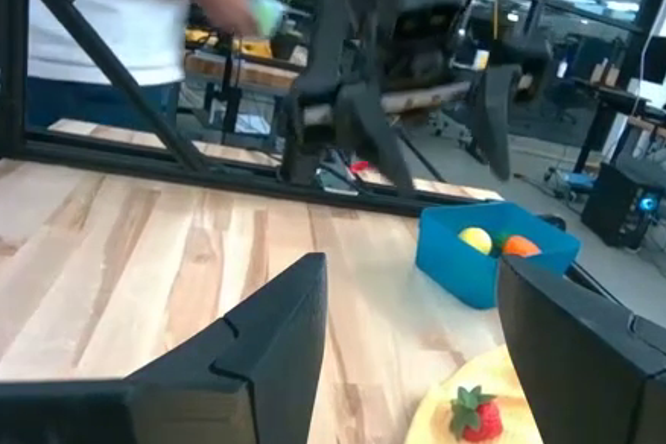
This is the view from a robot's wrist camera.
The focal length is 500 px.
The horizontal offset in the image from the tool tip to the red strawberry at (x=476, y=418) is 6cm right.
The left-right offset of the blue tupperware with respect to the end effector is 8cm right.
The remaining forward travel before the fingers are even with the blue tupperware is 37cm.
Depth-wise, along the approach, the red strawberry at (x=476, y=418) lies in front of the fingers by 17cm.
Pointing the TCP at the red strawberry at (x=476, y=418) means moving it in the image down.
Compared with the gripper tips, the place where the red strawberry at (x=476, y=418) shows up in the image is lower.
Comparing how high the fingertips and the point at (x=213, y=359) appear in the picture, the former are higher.
